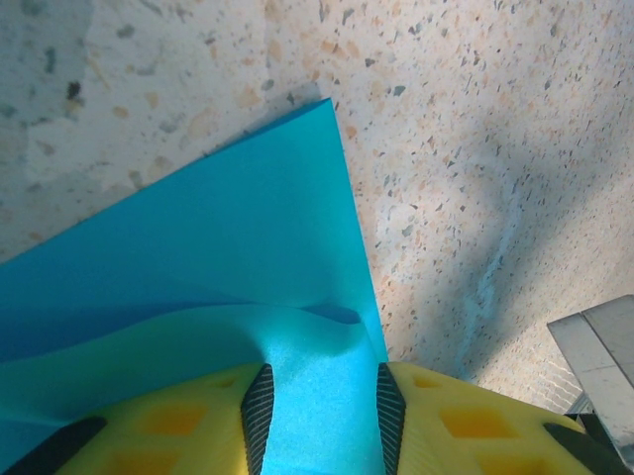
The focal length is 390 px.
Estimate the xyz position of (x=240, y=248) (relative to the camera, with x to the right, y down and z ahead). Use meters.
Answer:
(-0.015, 0.002, 0.074)

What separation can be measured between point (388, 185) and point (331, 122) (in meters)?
0.028

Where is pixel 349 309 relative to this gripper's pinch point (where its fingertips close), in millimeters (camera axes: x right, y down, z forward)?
(7, -15, 9)

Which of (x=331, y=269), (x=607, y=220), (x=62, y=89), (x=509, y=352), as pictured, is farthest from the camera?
(x=607, y=220)

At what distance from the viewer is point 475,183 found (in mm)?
125

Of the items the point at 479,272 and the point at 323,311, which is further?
the point at 479,272

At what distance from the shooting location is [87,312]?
0.060m

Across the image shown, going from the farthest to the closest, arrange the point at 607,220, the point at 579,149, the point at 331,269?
the point at 607,220
the point at 579,149
the point at 331,269

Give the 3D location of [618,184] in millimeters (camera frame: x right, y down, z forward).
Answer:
(188, -33, 237)

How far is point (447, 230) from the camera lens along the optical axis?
0.407 feet

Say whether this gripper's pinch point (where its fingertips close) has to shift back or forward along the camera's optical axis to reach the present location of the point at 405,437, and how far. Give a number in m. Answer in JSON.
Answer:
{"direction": "back", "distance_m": 0.026}

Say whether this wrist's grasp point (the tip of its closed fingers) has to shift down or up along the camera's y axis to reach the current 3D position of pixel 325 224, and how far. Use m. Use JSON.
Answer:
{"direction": "up", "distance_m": 0.037}

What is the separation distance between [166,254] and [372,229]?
0.174 feet

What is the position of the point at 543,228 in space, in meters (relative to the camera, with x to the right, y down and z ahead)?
(0.106, -0.004, 0.180)

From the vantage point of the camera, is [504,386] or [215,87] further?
[504,386]

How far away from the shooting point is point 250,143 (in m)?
0.068

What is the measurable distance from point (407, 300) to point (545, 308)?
0.154 metres

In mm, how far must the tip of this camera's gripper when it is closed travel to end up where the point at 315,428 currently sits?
29

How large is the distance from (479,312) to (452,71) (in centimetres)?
10.8

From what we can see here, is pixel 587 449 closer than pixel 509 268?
Yes

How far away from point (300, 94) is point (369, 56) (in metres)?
0.019

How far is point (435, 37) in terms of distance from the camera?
0.293ft

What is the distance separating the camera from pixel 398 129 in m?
0.093

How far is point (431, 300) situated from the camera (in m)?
0.134

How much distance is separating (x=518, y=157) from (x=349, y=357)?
0.094 meters

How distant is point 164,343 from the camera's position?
0.071 meters

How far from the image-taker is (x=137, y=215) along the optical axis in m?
0.060
